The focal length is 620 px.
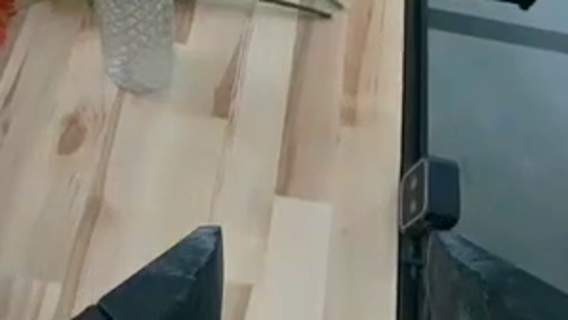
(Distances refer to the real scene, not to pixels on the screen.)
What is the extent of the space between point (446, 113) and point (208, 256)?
1520 mm

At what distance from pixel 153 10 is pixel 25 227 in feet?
0.57

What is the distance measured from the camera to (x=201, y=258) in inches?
3.57

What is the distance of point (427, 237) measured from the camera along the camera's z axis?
1.409 ft

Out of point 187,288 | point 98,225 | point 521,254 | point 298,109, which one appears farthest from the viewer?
point 521,254

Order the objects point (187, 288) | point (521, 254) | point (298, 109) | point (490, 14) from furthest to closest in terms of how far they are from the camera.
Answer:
point (490, 14) → point (521, 254) → point (298, 109) → point (187, 288)

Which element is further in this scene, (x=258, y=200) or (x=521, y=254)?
(x=521, y=254)

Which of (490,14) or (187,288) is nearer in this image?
(187,288)

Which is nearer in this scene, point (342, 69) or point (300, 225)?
point (300, 225)

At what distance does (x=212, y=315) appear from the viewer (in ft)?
0.30

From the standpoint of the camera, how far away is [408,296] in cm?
43.9

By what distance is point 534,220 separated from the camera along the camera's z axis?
4.723 ft

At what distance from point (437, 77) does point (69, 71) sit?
125.6 cm

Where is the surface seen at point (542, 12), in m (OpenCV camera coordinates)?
(0.736, -0.422, 1.757)

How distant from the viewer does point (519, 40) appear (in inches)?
66.69

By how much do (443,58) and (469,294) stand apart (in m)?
1.61

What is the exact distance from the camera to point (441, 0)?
1.72 metres

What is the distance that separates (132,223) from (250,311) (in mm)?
103

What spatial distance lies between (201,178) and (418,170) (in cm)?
15.8

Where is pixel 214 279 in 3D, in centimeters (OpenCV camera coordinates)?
(-1.0, 1.8, 9.1)

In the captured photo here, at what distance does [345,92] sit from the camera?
1.669 feet

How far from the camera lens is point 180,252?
9.5 cm

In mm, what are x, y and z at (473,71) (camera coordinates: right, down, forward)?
(497, -233, 1621)
